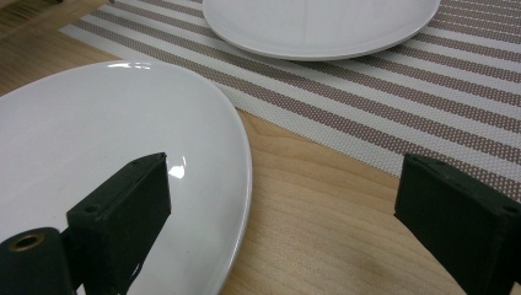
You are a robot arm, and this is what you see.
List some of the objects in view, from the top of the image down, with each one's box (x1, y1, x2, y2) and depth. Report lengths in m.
- white plate: [203, 0, 440, 60], 0.226 m
- striped placemat: [61, 0, 521, 200], 0.174 m
- white plate: [0, 61, 252, 295], 0.177 m

